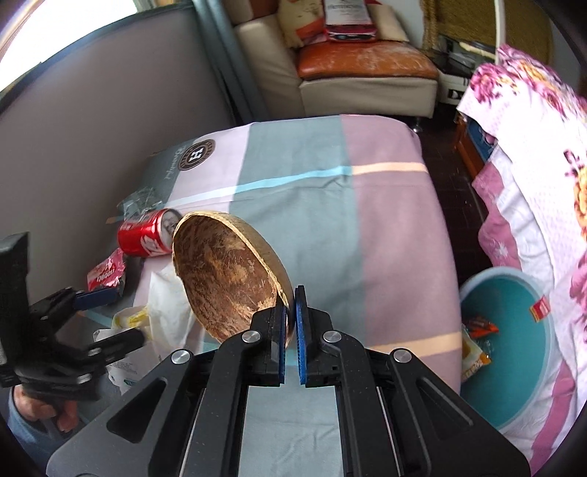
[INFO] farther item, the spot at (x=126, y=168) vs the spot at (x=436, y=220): spot at (x=126, y=168)
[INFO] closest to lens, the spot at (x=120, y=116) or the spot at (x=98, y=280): spot at (x=98, y=280)
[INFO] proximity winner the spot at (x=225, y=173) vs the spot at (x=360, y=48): spot at (x=225, y=173)
